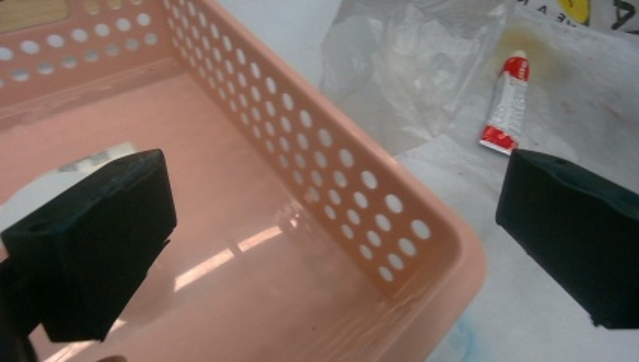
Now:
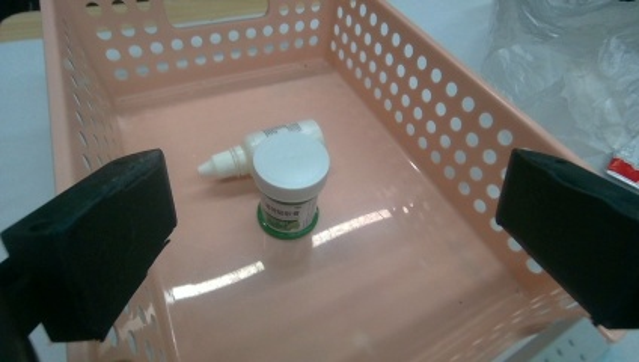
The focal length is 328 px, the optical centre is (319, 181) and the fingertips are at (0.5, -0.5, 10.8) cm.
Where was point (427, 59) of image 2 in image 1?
[244, 52]
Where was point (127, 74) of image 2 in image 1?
out of view
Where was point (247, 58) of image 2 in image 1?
[66, 70]
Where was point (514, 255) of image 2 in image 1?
[369, 263]
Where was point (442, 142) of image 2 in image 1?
[282, 145]
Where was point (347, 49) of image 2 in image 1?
[185, 45]
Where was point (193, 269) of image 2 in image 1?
out of view
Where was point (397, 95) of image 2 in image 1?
[236, 96]
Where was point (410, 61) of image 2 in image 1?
[232, 55]
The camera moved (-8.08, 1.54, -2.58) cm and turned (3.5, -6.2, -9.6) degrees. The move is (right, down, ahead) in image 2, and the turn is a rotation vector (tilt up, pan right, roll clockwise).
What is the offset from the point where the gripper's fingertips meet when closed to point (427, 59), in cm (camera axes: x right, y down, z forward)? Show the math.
In image 1: (244, 52)
Lens distortion: small
With the camera's turn undone = (244, 52) rotated by (-3.5, 6.2, 9.6) degrees = (302, 69)
Shift in x = 302 - 427 = -125 px
Pixels from centre = 302 - 319 = -17 px
Depth = (focal length * move right - pixels from centre * move ahead) / shift = (328 * (-8.08) - (-17) * (-2.58)) / (-125) = (-2650.24 - 43.86) / (-125) = -2694.1 / (-125) = 21.6 cm
Right of the camera = (x - centre x) * depth / focal length = (427 - 319) * 21.6 / 328 = 7.1 cm
Down from the camera = (y - centre y) * depth / focal length = (59 - 181) * 21.6 / 328 = -8.0 cm
Offset = (right, down, depth) - fingertips = (7.1, -8.0, 21.6) - (0.5, -0.5, 10.8) = (6.6, -7.5, 10.8) cm
Would the fingertips close on that exact spot? no
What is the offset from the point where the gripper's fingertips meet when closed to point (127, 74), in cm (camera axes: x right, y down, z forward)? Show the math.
In image 1: out of view, so can't triangulate
Estimated depth: about 25.0 cm
Right of the camera: about -14.8 cm
Down from the camera: about -8.2 cm
Offset = (right, down, depth) - fingertips = (-14.8, -8.2, 25.0) - (0.5, -0.5, 10.8) = (-15.3, -7.7, 14.2) cm
Would the fingertips close on that exact spot? no
